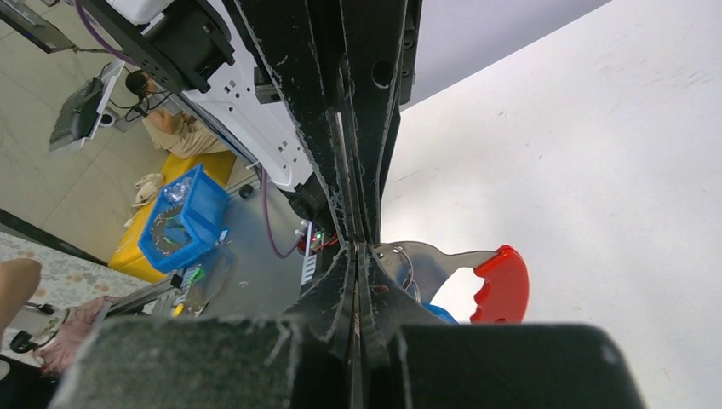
Of the spot at pixel x=501, y=89 and the spot at pixel x=125, y=35, which is a longer way from the camera?
A. the spot at pixel x=501, y=89 B. the spot at pixel x=125, y=35
=> A
Of the spot at pixel x=590, y=71 and the spot at pixel x=632, y=320, which is a longer way from the camera?
A. the spot at pixel x=632, y=320 B. the spot at pixel x=590, y=71
=> B
Of the spot at pixel x=56, y=207 and the spot at pixel x=525, y=194, which is a longer way from the camera?
A. the spot at pixel x=525, y=194 B. the spot at pixel x=56, y=207
=> B
Depth estimate for the spot at pixel x=546, y=187, please.
A. 19 inches B. 31 inches
=> A
Between the spot at pixel x=632, y=320 and the spot at pixel x=501, y=89, what's the distance?
A. 8 inches B. 4 inches C. 37 inches D. 18 inches
=> D
